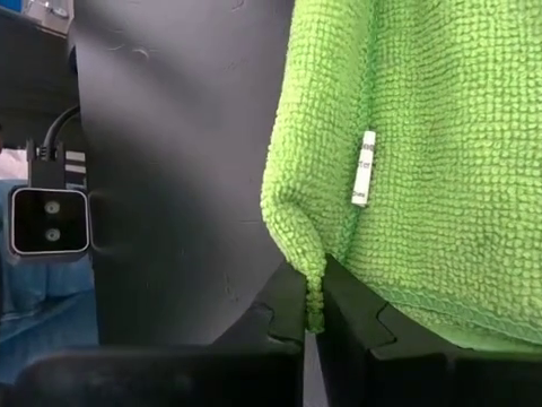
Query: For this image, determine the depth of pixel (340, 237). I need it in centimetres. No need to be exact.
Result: 11 cm
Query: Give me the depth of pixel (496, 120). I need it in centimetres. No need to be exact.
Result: 9 cm
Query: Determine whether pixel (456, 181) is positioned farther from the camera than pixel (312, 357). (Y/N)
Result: N
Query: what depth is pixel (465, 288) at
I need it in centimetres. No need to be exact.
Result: 9 cm
